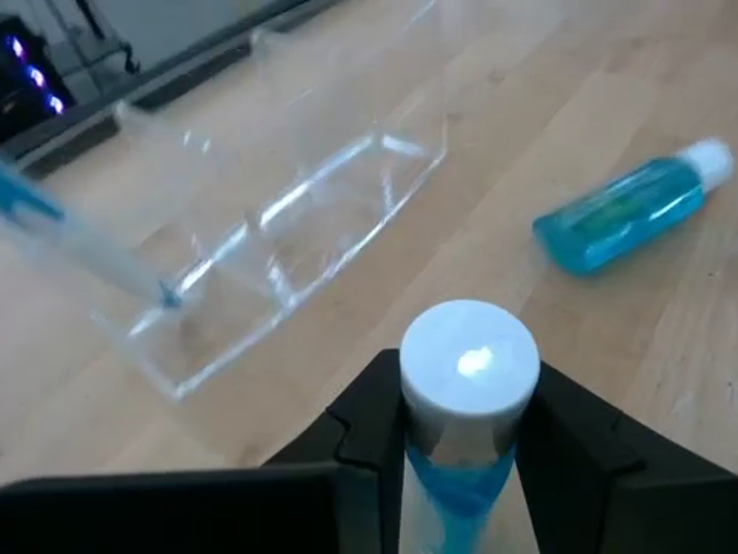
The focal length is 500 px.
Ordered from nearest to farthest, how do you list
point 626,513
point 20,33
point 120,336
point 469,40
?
point 626,513 → point 120,336 → point 469,40 → point 20,33

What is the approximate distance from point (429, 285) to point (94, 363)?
14.1 cm

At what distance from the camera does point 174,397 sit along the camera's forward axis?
0.636 feet

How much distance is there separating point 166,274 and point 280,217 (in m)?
0.06

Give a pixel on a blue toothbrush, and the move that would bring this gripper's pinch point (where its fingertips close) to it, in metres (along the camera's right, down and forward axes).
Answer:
(34, 200), offset (-0.117, -0.042, 0.046)

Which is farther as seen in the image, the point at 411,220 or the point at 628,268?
the point at 411,220

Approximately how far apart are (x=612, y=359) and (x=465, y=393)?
0.394 ft

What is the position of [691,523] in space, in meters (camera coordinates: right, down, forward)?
(0.028, 0.022, 0.041)

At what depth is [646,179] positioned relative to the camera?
20.0 centimetres

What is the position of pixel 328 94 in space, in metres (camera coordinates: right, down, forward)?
(-0.026, -0.121, 0.334)

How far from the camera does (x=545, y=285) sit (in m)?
0.20

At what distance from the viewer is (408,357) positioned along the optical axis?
3.12 inches

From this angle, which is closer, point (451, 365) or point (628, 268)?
point (451, 365)

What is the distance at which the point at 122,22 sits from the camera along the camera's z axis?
298.2 centimetres

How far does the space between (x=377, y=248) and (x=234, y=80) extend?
220 millimetres

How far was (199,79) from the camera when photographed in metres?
0.38

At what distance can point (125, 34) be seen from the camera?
2.85m

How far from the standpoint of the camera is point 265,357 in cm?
19.9

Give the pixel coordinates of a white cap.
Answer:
(466, 362)
